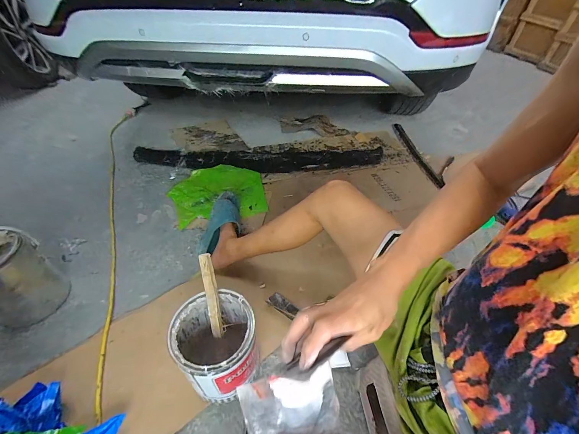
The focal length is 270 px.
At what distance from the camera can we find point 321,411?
278 mm

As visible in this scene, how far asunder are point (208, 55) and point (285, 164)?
0.582 m

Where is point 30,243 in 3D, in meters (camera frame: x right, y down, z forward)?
(-0.668, 0.068, 0.689)

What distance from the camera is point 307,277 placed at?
2.694ft

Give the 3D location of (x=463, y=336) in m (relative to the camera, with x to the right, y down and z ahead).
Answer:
(0.202, 0.138, 0.309)

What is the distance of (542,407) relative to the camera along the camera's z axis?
237 mm

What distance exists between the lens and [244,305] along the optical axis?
1.808ft

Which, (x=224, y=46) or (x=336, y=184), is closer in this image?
(x=336, y=184)

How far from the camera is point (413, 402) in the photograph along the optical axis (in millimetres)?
350

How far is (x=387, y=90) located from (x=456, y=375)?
86.0 centimetres

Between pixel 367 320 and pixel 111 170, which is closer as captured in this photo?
pixel 367 320

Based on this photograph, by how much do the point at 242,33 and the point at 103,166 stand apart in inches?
35.71

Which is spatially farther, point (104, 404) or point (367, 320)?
point (104, 404)

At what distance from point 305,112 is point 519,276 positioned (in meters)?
1.589

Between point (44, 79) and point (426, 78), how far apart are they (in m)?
2.570

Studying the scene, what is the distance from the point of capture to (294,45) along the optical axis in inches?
30.84

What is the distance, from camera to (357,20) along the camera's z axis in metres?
0.757

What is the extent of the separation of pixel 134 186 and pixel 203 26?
72.7 cm

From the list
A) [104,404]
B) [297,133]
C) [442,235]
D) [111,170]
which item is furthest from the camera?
[297,133]

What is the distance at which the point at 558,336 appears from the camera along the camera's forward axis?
0.690ft

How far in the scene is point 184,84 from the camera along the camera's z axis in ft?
3.117

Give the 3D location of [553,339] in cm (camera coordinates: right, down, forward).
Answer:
(21.1, 9.8, 21.3)

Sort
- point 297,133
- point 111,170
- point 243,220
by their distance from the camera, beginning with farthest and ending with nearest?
point 297,133 > point 111,170 > point 243,220
